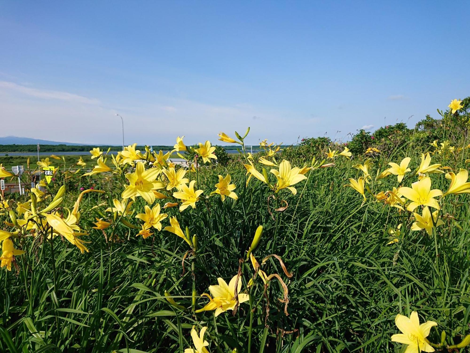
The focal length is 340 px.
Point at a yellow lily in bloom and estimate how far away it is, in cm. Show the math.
Position in the image: (224, 296)
Endpoints: (196, 312), (241, 284)
Size in pixels = √((241 − 196)² + (312 − 284)²) = 53 px
Real size ≈ 9.5 cm
Distance = focal length × real size ÷ size in pixels = 340 × 9.5 ÷ 53 = 60.9 cm
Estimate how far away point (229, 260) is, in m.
0.894
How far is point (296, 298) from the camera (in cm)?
80.3
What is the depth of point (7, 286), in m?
0.848
